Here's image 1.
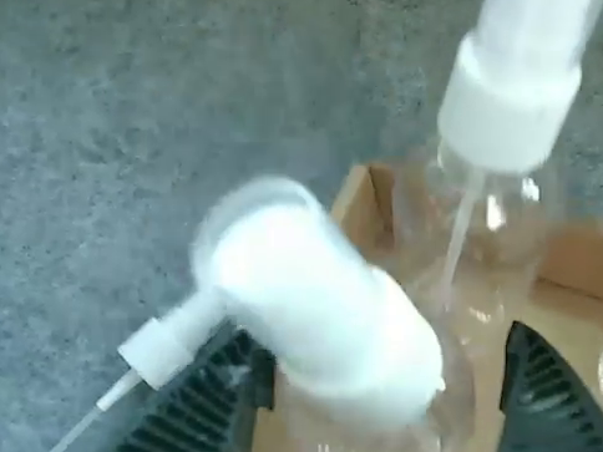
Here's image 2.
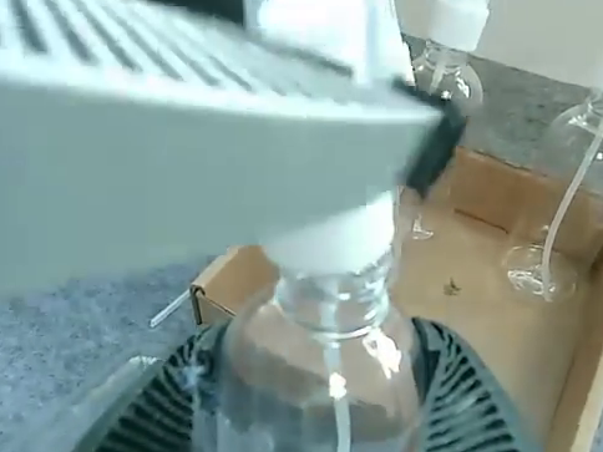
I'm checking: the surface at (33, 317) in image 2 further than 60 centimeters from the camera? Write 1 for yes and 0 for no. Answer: 0
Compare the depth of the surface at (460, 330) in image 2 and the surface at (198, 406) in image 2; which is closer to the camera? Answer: The surface at (198, 406) in image 2.
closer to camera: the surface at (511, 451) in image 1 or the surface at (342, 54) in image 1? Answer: The surface at (511, 451) in image 1.
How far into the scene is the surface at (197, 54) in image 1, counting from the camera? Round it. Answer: 29 centimeters.
